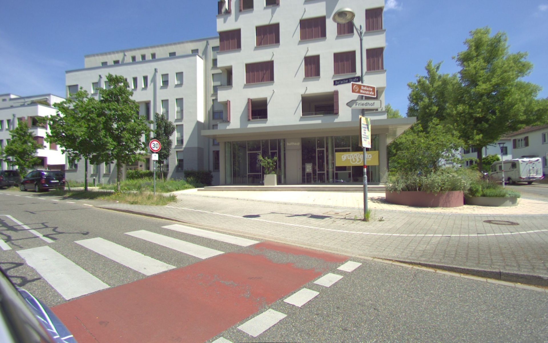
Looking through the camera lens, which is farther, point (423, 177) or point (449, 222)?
point (423, 177)

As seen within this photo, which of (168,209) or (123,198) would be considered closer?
(168,209)

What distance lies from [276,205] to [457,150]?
7527 millimetres

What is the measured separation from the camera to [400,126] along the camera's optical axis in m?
19.3

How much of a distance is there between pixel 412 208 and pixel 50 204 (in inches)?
629

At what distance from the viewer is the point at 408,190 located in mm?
11754

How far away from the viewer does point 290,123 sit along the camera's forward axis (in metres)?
21.8

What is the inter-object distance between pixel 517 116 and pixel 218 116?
26250 millimetres

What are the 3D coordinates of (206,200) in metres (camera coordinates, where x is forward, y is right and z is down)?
(14.32, -3.17, 1.48)

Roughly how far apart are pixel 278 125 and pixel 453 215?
15009 millimetres

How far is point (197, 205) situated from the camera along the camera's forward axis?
12.3m

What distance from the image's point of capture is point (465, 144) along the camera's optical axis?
11.2m

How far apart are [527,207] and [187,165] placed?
27.8 meters

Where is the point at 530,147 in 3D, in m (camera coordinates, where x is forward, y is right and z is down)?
(39.68, 36.38, -3.10)

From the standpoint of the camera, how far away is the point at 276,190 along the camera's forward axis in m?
18.4

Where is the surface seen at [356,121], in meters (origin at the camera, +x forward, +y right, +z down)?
(19.21, 5.82, -3.18)

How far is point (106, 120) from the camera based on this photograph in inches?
612

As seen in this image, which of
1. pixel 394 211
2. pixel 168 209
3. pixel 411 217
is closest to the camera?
pixel 411 217

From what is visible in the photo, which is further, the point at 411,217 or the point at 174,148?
the point at 174,148

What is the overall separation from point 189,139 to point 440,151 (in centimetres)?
2521

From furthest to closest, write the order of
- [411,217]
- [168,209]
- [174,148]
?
1. [174,148]
2. [168,209]
3. [411,217]

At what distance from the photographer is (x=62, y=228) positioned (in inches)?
296

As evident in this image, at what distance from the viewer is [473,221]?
7.97m
